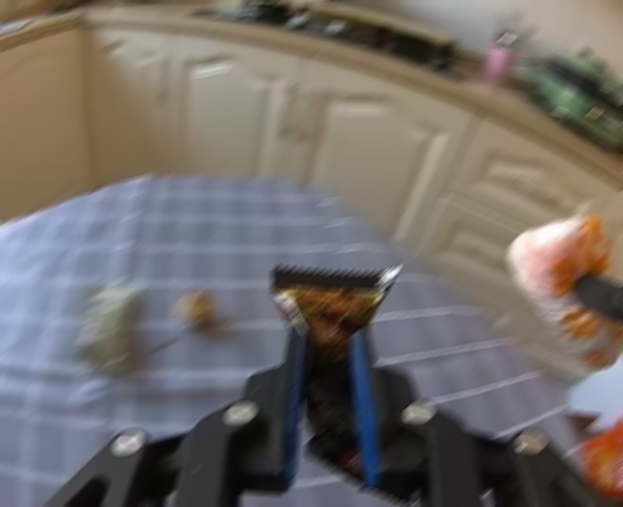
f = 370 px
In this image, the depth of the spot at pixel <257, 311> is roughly 25.9 centimeters.
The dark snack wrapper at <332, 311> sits 12.3 centimeters from the camera.
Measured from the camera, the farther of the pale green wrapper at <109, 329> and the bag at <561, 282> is the pale green wrapper.
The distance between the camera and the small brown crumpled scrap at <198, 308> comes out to 23.4 centimeters.
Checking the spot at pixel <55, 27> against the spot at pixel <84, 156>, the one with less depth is the spot at pixel <55, 27>.
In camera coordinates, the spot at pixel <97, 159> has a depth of 119.2 centimeters.
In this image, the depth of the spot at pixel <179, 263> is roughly 27.8 centimeters.
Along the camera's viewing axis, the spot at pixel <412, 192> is 85.7 centimeters out.
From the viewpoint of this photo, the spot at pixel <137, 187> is 33.6 centimeters away.
